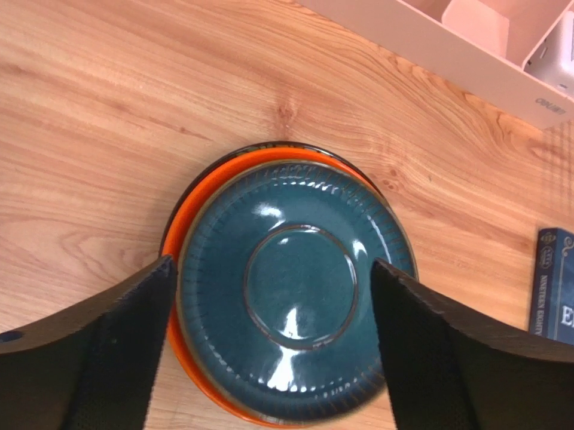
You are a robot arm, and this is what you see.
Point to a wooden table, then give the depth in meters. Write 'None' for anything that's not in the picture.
x=21, y=134, 0.201 m
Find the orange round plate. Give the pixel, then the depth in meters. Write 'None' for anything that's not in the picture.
x=246, y=165, 0.213 m
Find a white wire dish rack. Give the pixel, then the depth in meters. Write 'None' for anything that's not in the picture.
None
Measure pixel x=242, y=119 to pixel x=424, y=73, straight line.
0.166 m
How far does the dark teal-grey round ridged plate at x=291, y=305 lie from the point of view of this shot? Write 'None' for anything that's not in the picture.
0.200 m
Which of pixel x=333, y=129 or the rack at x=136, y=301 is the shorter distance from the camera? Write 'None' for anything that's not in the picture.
None
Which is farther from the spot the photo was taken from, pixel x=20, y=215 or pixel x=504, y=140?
pixel x=504, y=140
